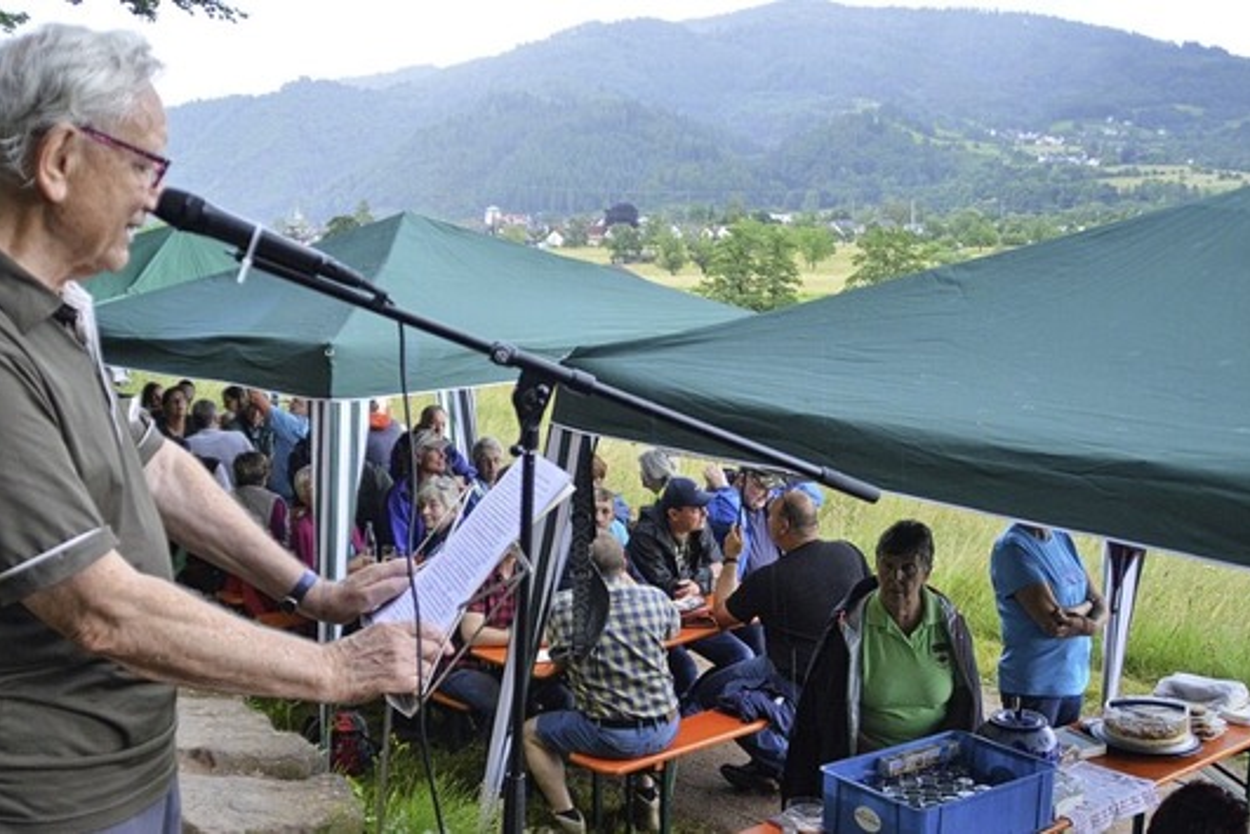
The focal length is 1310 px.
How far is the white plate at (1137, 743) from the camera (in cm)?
466.8
